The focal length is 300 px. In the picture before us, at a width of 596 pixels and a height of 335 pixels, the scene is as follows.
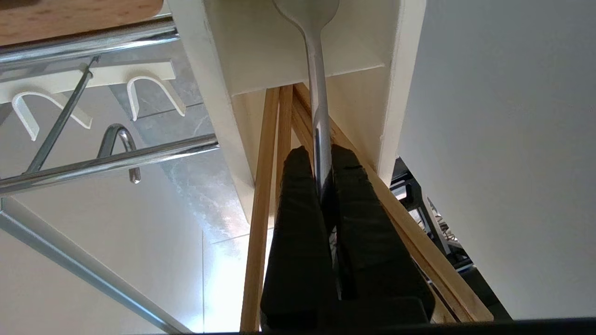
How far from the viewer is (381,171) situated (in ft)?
0.525

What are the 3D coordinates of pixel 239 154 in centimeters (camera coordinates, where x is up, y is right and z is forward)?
(0.8, -2.5, 13.0)

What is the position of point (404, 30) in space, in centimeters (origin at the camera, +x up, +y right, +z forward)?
(5.3, 3.9, 11.1)

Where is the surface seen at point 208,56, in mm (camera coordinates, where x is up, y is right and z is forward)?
(38, -29, 98)

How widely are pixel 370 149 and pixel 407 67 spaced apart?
4.9cm

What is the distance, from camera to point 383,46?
0.402 ft

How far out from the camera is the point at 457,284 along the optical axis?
0.124 metres

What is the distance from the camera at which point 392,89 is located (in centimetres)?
12.8

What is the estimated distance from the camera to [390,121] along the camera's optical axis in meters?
0.139

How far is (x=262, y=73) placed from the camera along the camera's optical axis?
129 millimetres

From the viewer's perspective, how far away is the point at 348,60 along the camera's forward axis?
0.430 ft

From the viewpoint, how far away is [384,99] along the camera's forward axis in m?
0.134

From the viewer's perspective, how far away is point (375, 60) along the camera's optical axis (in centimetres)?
12.9
